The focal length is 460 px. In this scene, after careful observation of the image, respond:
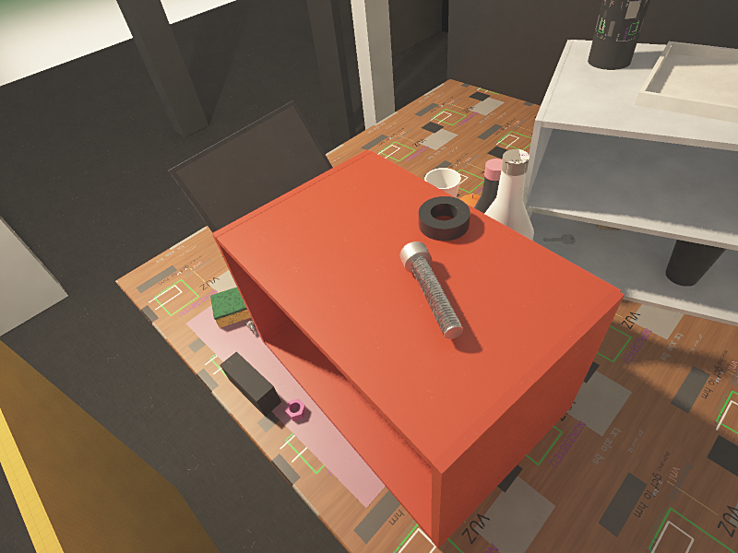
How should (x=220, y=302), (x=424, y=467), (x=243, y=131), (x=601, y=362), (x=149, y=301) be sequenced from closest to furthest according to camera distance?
(x=424, y=467) < (x=601, y=362) < (x=220, y=302) < (x=149, y=301) < (x=243, y=131)

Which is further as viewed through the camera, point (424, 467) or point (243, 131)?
point (243, 131)

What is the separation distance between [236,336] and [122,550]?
32.8 cm

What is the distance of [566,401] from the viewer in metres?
0.577

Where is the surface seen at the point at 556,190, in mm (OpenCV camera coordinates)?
(296, -136, 719)

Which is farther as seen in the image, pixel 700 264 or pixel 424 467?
pixel 700 264

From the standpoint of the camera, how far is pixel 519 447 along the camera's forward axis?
0.528 meters

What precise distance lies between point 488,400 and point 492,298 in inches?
4.58

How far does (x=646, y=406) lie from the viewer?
62.1cm

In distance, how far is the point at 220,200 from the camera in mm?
886

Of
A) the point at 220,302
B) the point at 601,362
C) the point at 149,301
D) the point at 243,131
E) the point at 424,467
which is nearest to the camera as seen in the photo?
the point at 424,467

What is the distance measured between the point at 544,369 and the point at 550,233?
51.1cm

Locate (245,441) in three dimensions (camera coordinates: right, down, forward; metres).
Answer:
(-0.391, 0.526, 1.446)

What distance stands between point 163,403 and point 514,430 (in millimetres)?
1435

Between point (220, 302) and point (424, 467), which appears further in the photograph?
point (220, 302)

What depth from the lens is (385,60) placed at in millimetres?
2059

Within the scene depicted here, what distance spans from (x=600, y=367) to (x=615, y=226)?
0.680 ft

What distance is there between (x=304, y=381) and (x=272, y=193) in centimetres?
43.5

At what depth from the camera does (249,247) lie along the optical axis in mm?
560

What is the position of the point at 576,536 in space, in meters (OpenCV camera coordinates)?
(0.239, 0.301, 0.525)

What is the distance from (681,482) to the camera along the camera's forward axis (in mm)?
553

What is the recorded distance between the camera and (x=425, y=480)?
57.3 cm

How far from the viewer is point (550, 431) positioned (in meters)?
0.611
